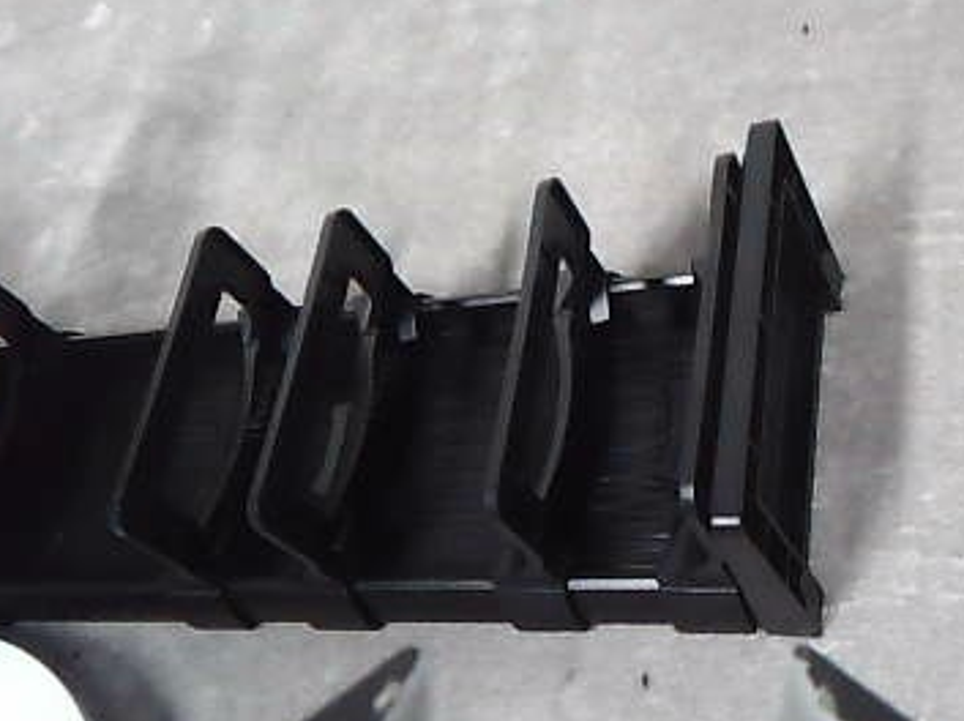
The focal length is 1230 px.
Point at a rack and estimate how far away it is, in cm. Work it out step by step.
Location: (572, 451)
Edge pixels: (327, 625), (331, 215)
Size in the image = sqrt((331 - 327)^2 + (625 - 215)^2) = 410 px
Physical size ≈ 12.9 cm
Distance from the camera = focal length * physical size / size in the image = 1230 * 12.9 / 410 = 38.7 cm
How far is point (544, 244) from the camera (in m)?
0.344
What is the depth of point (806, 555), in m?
0.350
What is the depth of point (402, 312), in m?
0.416
